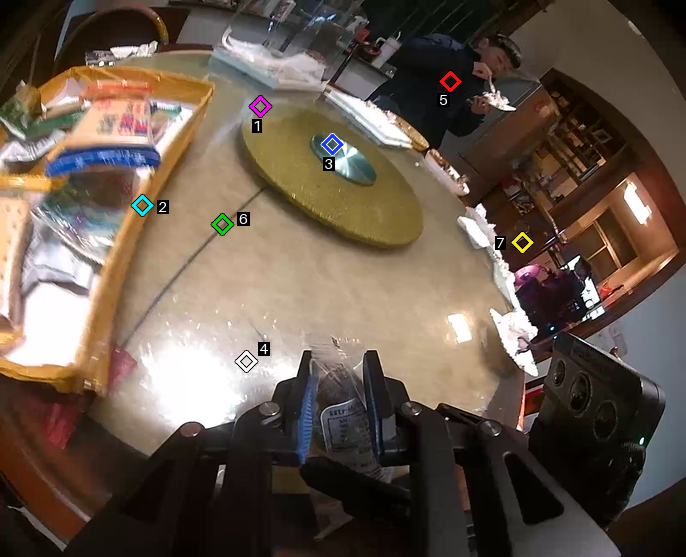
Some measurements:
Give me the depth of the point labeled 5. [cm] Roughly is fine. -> 69
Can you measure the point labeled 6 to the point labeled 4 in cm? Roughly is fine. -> 13
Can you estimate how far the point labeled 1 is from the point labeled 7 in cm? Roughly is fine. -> 156
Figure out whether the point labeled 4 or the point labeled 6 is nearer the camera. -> point labeled 4
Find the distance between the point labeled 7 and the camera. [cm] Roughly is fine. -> 131
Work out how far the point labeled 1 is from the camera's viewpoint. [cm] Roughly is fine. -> 37
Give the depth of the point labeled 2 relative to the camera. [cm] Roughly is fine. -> 11
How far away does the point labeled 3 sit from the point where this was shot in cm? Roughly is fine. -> 38
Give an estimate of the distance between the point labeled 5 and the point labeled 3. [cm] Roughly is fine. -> 75
